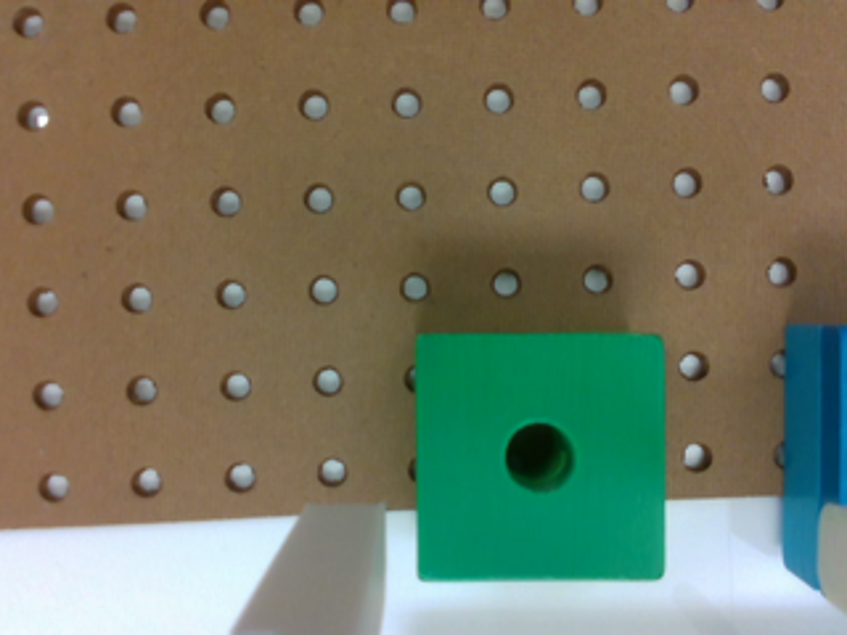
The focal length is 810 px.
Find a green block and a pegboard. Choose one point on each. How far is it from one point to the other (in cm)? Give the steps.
Green block: pixel (559, 445), depth ~ 20.3 cm
Pegboard: pixel (266, 62), depth ~ 21.6 cm
Difference in the image plane ~ 12.5 cm
Depth difference = 21.6 - 20.3 = 1.3 cm
Total distance = sqrt(difference in the image plane**2 + depth difference**2) = sqrt(12.5**2 + 1.3**2) = 12.6 cm
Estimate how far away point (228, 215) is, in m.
0.218
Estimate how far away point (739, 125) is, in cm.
21.8
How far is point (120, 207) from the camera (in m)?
0.217
